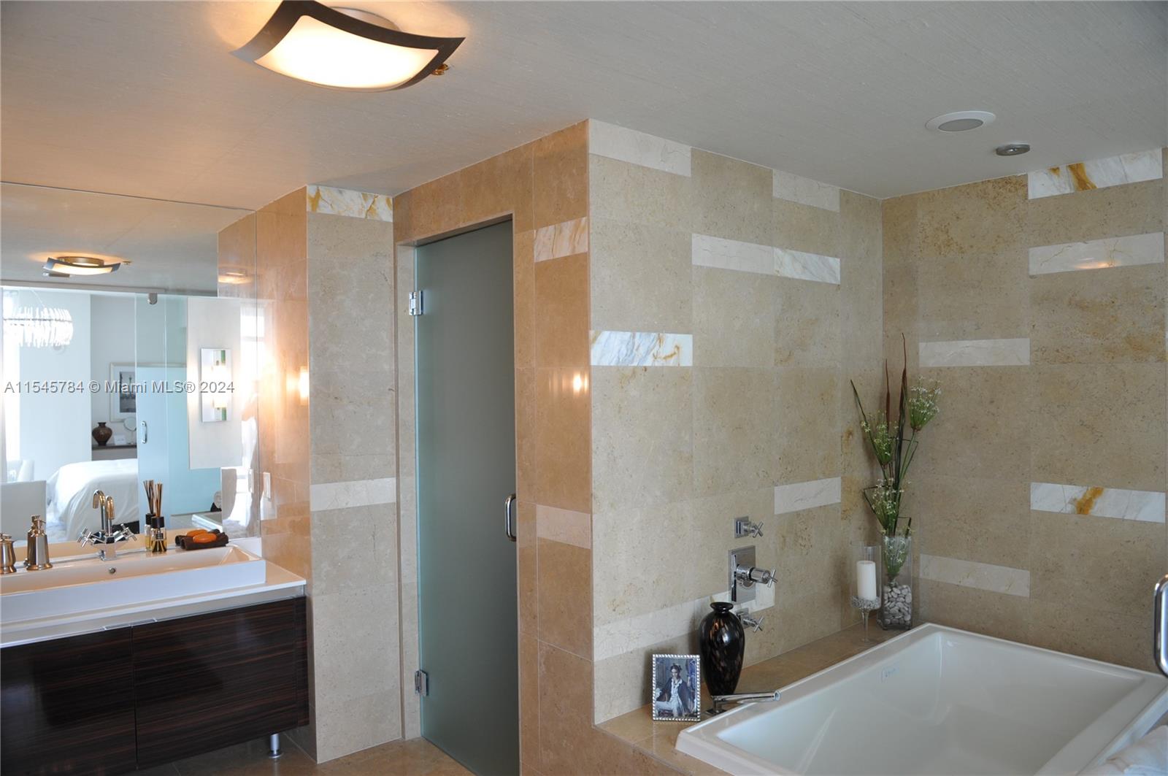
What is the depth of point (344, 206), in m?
3.248
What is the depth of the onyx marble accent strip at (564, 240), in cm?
250.2
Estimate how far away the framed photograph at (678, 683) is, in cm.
244.1
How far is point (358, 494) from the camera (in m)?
3.227
